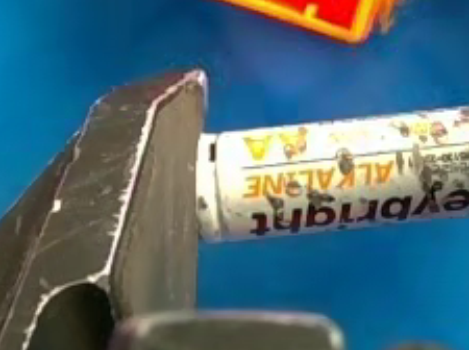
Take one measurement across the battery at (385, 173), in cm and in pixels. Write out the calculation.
Real span ≈ 1.3 cm
Edges: (379, 118), (391, 222)
Apparent span = √((391 - 379)² + (222 - 118)²) = 105 px
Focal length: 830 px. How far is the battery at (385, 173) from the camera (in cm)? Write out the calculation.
Depth = focal length × real span / apparent span = 830 × 1.3 / 105 = 10.3 cm
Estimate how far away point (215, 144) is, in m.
0.105
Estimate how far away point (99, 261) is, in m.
0.065
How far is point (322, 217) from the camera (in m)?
0.104
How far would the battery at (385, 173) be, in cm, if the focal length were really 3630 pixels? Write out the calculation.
Depth = focal length × real span / apparent span = 3630 × 1.3 / 105 = 44.9 cm
